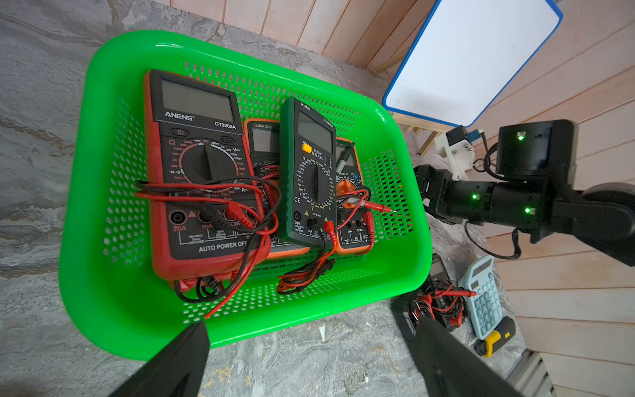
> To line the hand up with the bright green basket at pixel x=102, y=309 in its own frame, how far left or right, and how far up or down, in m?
left: 0.131 / down: 0.031
